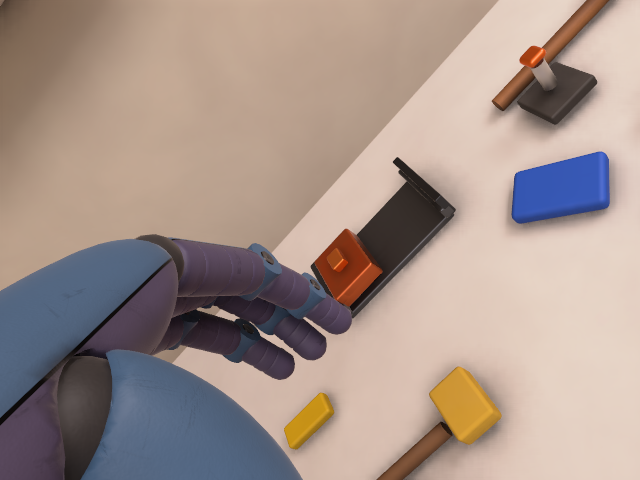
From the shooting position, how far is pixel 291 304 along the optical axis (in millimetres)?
200

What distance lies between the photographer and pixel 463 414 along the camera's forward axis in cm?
43.6

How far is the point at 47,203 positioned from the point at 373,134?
785mm

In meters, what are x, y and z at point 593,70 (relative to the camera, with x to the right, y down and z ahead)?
(0.300, -0.186, 0.547)

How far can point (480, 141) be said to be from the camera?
61.5 cm

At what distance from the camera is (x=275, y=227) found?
1335mm

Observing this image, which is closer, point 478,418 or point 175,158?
point 478,418

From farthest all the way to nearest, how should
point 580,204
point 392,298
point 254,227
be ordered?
point 254,227, point 392,298, point 580,204

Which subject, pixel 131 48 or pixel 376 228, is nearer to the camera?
pixel 376 228

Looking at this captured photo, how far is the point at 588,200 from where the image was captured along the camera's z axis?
46.2 centimetres

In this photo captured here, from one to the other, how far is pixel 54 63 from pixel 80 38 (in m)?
0.071

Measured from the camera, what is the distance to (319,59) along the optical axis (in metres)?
1.131

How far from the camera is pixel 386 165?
722mm

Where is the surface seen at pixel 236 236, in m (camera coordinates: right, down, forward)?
(-0.219, -0.009, 1.309)

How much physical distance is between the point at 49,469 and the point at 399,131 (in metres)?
0.713

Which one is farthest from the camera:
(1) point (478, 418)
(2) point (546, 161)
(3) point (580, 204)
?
(2) point (546, 161)

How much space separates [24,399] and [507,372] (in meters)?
0.453

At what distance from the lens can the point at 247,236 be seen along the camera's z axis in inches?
51.99

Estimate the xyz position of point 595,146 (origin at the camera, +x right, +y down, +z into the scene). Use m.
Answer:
(0.278, -0.094, 0.503)

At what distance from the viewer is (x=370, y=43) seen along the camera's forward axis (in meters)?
1.150

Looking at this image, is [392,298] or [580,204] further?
[392,298]

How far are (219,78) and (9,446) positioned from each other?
1098 millimetres

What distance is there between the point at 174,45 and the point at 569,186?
0.833 meters
